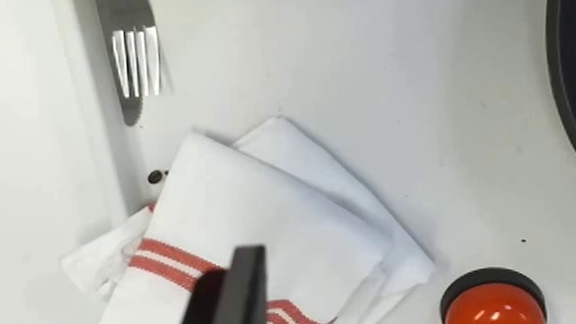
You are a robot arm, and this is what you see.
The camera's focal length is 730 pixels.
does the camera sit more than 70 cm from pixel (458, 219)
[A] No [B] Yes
A
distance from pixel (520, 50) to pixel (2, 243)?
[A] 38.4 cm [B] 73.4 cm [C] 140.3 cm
A
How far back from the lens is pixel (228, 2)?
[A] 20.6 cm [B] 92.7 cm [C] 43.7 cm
C
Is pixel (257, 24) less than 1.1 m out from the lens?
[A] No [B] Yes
B
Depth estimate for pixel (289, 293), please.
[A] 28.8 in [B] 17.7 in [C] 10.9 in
B
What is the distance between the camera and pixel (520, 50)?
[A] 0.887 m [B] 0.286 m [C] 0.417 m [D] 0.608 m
C
